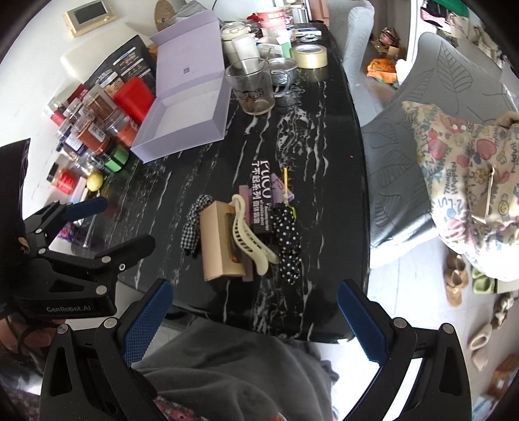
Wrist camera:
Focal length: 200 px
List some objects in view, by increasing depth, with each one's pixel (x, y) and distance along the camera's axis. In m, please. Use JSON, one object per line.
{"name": "brown cardboard box", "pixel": [221, 256], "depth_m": 0.233}
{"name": "black polka dot scrunchie", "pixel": [288, 237], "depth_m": 0.235}
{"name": "black product box", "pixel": [261, 217], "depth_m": 0.257}
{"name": "clear glass mug", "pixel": [250, 80], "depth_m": 0.292}
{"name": "black checkered scrunchie", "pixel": [190, 234], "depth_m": 0.292}
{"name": "spice jar", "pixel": [119, 124], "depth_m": 0.399}
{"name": "red plastic container", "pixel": [134, 96], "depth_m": 0.401}
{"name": "spice jar", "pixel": [115, 156], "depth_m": 0.422}
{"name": "lavender gift box", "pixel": [189, 109], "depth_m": 0.459}

